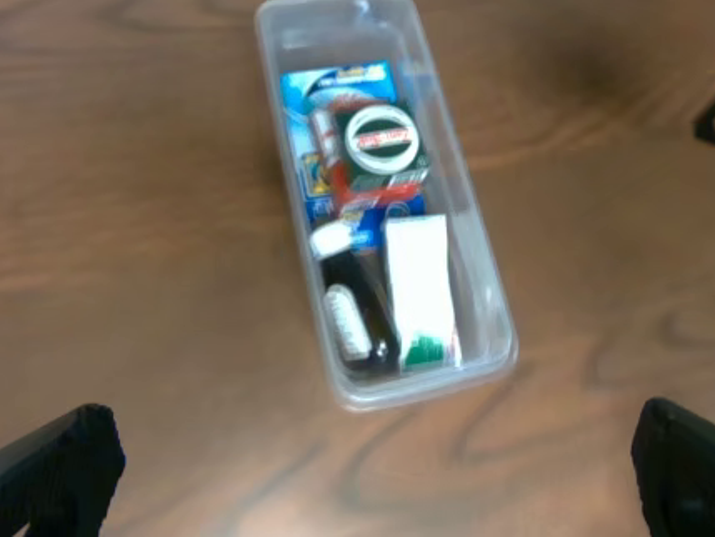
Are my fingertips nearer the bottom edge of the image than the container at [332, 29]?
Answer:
yes
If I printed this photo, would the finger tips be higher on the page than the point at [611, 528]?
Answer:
yes
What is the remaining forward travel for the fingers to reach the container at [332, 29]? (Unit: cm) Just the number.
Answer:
42
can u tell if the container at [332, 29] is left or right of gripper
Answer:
left
